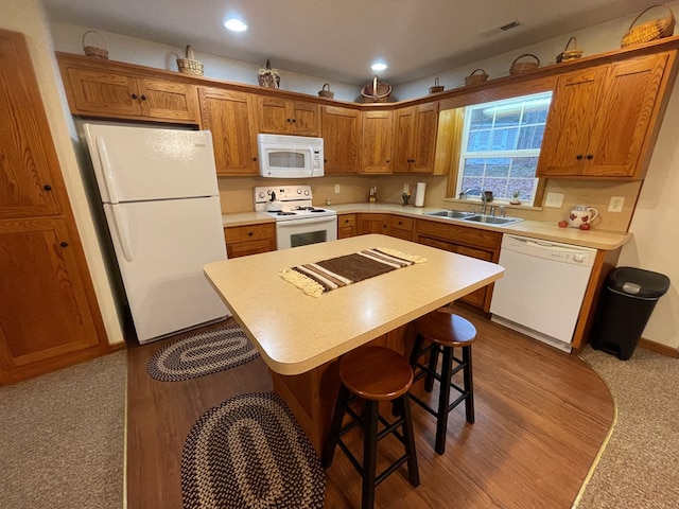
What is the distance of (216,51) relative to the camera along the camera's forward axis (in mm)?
2676

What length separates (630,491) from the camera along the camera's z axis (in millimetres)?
1238

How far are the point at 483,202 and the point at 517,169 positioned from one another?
17.3 inches

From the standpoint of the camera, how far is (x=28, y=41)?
1.58 meters

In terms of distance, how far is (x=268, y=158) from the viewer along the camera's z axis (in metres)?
2.92

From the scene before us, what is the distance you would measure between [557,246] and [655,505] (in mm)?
1472

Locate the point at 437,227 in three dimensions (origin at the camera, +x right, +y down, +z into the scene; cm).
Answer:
(103, -28, 290)

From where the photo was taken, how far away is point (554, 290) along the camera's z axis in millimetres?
2141

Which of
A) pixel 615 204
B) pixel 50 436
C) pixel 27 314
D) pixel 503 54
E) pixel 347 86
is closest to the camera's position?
pixel 50 436

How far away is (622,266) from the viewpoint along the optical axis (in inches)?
88.9

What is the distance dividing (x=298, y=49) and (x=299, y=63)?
0.35 metres

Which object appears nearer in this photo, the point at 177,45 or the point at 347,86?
the point at 177,45

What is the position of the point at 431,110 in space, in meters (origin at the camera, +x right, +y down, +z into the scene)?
(1.03, -1.61, 3.10)

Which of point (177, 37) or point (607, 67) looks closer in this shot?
point (607, 67)

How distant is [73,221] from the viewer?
188cm

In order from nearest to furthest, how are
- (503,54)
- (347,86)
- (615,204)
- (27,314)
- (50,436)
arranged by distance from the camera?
1. (50,436)
2. (27,314)
3. (615,204)
4. (503,54)
5. (347,86)

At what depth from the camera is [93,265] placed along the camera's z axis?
6.65 feet

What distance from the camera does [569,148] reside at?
2.20m

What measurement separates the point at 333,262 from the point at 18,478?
1.79 m

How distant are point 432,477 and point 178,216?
2.34 m

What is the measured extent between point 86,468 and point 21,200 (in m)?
1.58

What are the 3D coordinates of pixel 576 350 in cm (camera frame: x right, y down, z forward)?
(185, 75, 216)

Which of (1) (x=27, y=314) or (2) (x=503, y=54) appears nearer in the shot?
(1) (x=27, y=314)
